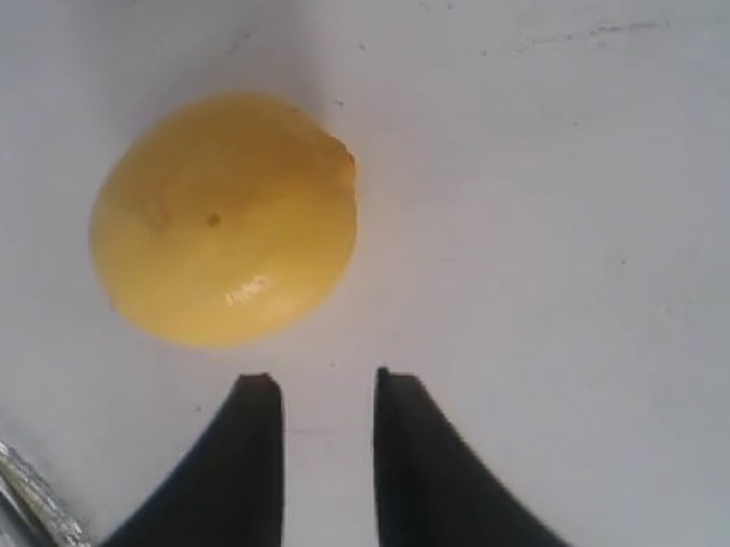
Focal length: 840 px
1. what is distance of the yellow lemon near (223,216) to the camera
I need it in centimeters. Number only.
16.3
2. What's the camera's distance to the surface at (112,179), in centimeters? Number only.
17.8
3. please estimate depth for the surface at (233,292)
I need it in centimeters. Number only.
16.8
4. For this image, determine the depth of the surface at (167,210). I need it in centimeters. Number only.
16.6
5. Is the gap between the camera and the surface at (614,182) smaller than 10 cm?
no
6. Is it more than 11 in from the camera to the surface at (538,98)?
no
